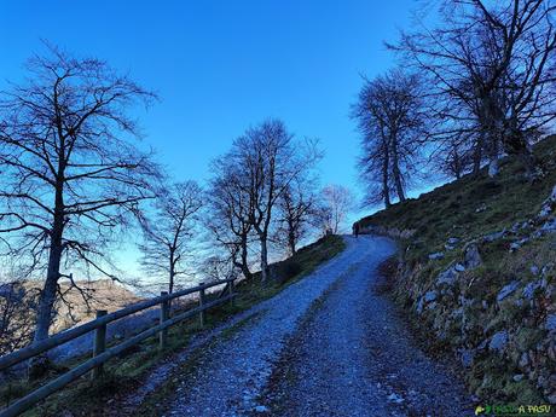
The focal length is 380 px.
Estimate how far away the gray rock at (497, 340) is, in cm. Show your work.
Edge pixels: (498, 331), (498, 351)
True span ≈ 30.2 cm
Span in the image = 351 − 331 = 20 px
Distance from the camera = focal length × true span / span in the image = 380 × 30.2 / 20 = 573.8 cm
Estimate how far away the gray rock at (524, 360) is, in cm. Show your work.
Edge pixels: (526, 351), (523, 368)
True span ≈ 22.4 cm
Span in the image = √((526 − 523)² + (368 − 351)²) = 17 px
Distance from the camera = focal length × true span / span in the image = 380 × 22.4 / 17 = 500.7 cm
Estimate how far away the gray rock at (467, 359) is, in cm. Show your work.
Edge pixels: (466, 349), (466, 366)
True span ≈ 28.7 cm
Span in the image = 366 − 349 = 17 px
Distance from the camera = focal length × true span / span in the image = 380 × 28.7 / 17 = 641.5 cm
